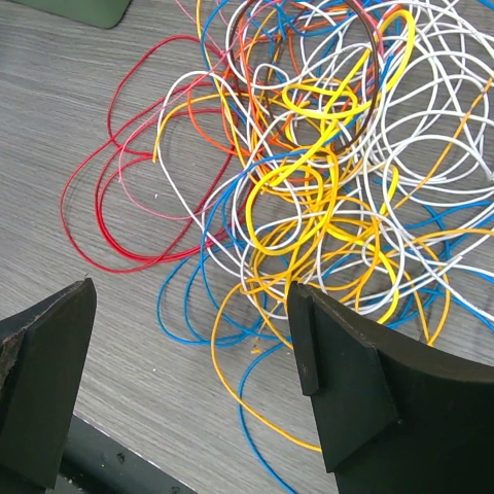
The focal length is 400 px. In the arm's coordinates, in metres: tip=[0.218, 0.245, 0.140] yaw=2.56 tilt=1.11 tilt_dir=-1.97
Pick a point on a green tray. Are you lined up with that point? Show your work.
Green tray: pixel (102, 20)
Where the gripper would land, going straight down: (252, 309)
Error right in the picture ≈ -0.121 m
Error up in the picture ≈ 0.237 m
Picture right, in the arm's axes = (cos(yaw), sin(yaw)) = (cos(2.56), sin(2.56)) = (-0.836, 0.549)
Picture up, in the arm's axes = (-sin(yaw), cos(yaw)) = (-0.549, -0.836)
Move = error right · picture right + error up · picture up = -0.121 · (-0.836, 0.549) + 0.237 · (-0.549, -0.836) = (-0.029, -0.265) m
New position = tip + move = (0.218, 0.245) + (-0.029, -0.265) = (0.189, -0.020) m
Distance to move = √((-0.029)² + (-0.265)²) = 0.267 m
Lined up (within 0.02 m)? 0.267 ≥ 0.02, so no
